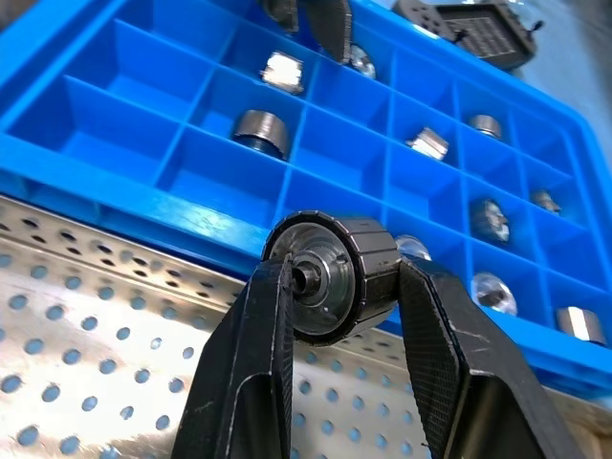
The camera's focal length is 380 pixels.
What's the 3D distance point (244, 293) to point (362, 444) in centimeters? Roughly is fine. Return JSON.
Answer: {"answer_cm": 13}
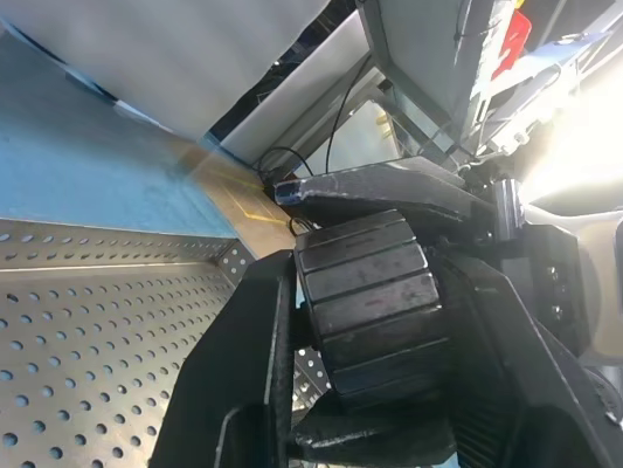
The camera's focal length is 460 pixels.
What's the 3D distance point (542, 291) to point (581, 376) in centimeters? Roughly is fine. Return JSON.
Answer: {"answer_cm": 8}
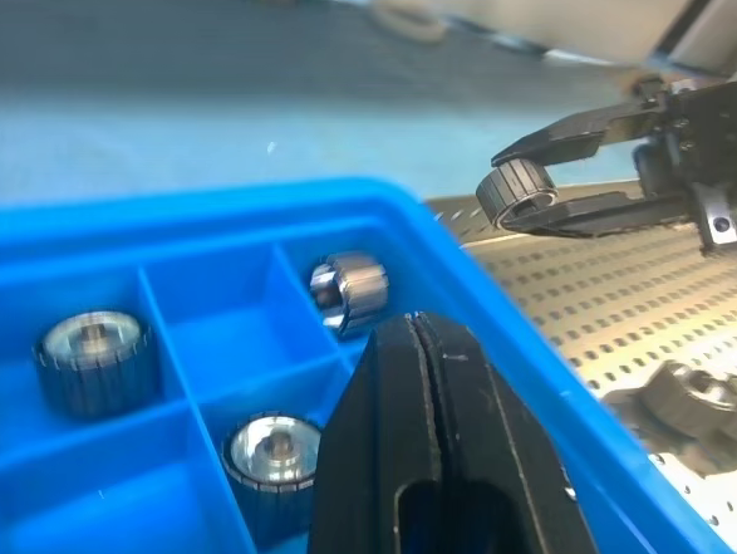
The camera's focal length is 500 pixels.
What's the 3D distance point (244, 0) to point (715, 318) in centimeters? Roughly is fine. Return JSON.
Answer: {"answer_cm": 49}
